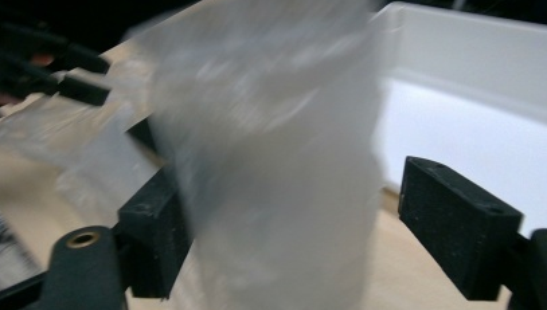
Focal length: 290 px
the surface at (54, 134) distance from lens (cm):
38
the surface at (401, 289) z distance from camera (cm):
21
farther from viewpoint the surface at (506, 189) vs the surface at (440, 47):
surface at (440, 47)
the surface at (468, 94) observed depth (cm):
34
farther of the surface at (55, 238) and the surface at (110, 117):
surface at (110, 117)
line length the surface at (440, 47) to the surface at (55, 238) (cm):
47
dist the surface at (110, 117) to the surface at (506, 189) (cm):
45
